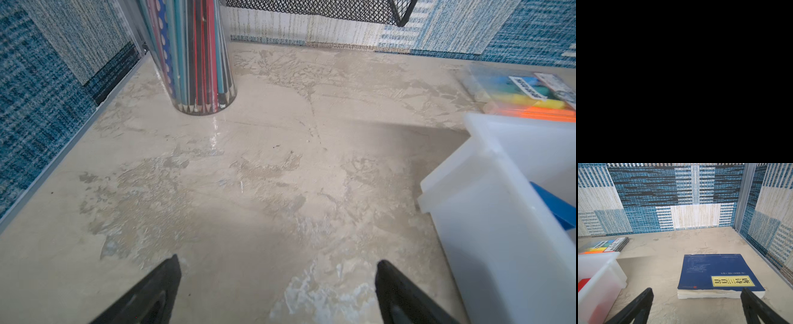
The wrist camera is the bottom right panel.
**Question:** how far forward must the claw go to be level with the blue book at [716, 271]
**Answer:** approx. 12.0 cm

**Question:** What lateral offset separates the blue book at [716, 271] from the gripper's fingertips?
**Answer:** right by 5.3 cm

